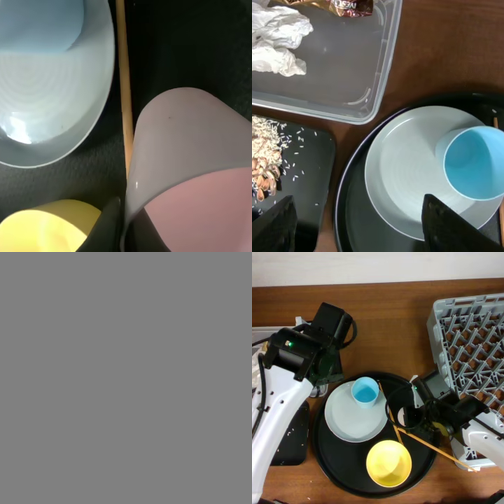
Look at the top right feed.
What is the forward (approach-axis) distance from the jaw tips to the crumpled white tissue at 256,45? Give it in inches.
9.8 in
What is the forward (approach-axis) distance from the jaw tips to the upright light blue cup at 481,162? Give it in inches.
6.8 in
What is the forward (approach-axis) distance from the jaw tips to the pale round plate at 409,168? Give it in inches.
7.9 in
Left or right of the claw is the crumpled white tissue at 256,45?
left
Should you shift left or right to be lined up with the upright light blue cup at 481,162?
right
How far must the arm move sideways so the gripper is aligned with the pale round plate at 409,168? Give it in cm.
right: 7.2 cm
